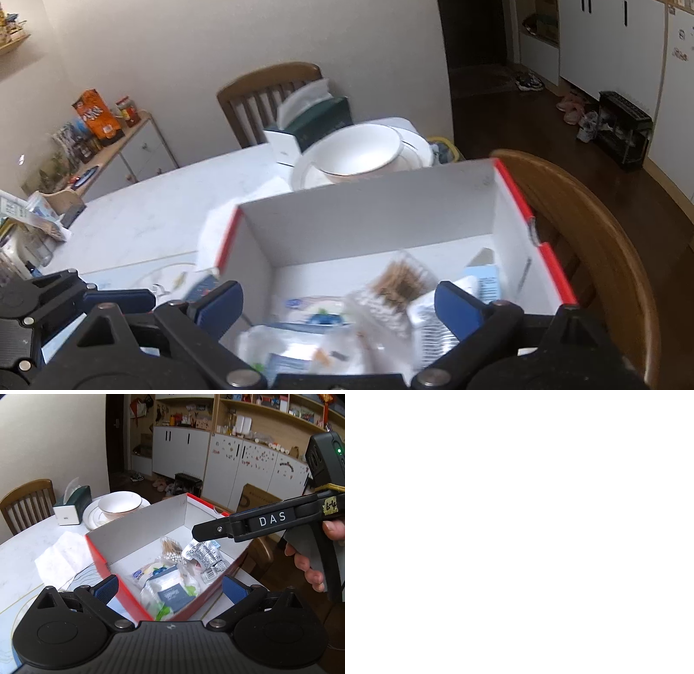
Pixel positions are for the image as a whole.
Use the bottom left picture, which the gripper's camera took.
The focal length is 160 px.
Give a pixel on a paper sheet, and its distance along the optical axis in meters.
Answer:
[62,557], 0.344 meters

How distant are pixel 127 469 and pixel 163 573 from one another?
3167 mm

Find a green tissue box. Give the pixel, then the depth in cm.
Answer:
(72, 506), 40.9 cm

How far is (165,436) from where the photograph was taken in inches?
79.80

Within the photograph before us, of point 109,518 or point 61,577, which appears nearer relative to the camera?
point 61,577

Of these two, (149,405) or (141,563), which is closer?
(141,563)

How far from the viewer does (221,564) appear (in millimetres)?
332

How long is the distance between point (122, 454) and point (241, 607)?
3318 mm

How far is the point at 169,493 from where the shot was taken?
2.224 metres

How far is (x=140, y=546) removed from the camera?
392 millimetres

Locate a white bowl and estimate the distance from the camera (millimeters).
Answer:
(120, 504), 429 millimeters

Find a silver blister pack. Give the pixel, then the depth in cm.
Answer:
(204, 557), 34.1 cm

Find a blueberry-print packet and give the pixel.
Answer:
(155, 570)

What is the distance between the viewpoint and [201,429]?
1658 millimetres

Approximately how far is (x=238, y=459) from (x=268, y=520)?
1.799 meters

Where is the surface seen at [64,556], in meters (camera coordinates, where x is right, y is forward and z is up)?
(-0.272, 0.348, -0.048)

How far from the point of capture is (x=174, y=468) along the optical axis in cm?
221.7

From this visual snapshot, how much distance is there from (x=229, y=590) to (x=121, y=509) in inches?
14.71

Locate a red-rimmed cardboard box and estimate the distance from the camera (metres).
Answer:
(138, 522), 0.348 metres

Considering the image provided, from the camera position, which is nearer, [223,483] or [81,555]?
[81,555]

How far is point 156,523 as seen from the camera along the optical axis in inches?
15.50

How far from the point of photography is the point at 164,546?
1.178 feet

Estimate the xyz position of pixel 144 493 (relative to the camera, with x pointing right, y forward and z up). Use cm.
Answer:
(-38.8, 231.9, 65.5)
